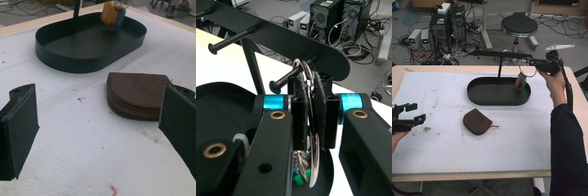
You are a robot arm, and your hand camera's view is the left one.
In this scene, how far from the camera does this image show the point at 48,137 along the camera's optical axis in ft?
0.767

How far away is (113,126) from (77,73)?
0.124 metres

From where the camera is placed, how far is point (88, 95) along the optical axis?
30.6cm

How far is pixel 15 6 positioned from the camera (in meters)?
2.280

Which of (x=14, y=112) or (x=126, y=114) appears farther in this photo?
(x=126, y=114)

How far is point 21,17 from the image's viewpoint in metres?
2.069

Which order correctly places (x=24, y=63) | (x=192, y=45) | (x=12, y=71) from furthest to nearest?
1. (x=192, y=45)
2. (x=24, y=63)
3. (x=12, y=71)

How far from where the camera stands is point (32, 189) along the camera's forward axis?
187 millimetres

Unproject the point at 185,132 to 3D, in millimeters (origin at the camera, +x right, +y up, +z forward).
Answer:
(38, -15, 91)

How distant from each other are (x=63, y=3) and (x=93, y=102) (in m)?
2.639

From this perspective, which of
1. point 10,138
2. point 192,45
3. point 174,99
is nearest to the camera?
point 10,138

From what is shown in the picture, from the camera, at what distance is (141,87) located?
0.298 metres

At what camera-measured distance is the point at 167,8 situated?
3132mm

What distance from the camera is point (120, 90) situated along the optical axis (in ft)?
0.938

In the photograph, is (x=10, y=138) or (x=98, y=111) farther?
(x=98, y=111)

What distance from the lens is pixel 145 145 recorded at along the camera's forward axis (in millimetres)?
253

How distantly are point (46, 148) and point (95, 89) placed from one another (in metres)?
0.134

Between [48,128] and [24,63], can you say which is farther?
[24,63]

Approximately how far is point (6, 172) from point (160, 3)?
3741 millimetres

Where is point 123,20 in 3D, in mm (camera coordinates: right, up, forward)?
(64, 201, 519)

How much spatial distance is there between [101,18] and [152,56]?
17.0 cm

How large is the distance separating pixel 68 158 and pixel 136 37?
0.376 metres

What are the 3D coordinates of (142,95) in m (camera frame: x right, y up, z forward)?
(0.061, 0.003, 0.282)
